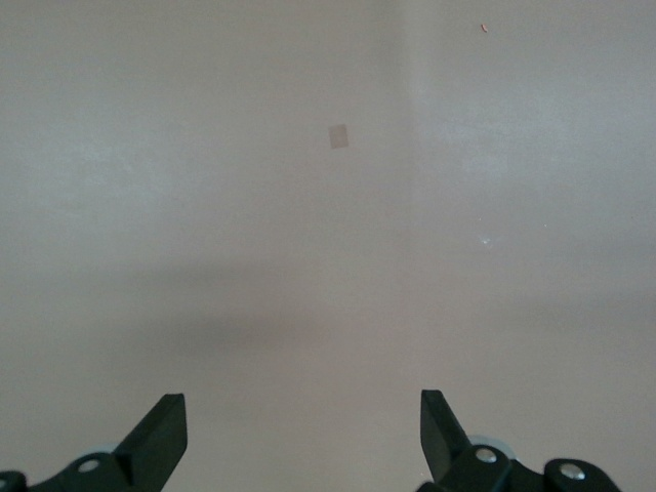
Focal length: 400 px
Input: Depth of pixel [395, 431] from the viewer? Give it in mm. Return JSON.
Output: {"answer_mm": 584}
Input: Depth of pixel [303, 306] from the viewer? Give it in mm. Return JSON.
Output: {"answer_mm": 565}
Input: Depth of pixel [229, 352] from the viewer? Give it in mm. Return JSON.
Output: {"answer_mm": 579}
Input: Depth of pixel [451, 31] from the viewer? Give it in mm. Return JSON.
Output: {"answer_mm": 505}
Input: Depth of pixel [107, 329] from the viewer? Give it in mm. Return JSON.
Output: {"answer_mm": 582}
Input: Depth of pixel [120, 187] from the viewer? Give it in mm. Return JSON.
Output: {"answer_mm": 552}
